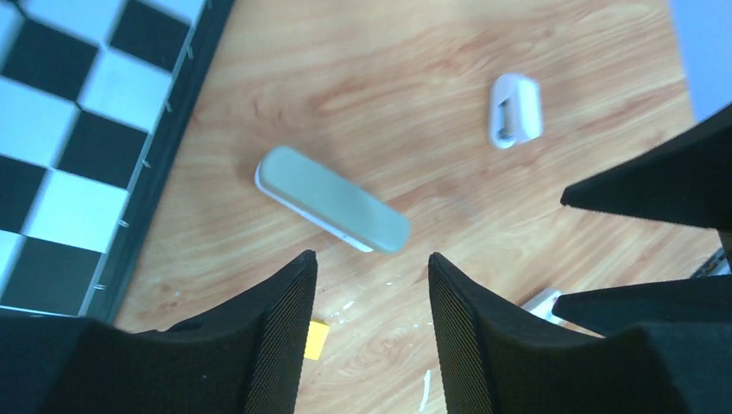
* **the yellow block left/right of gripper:** Left
* **fingertip plane to the yellow block:** 0.022 metres
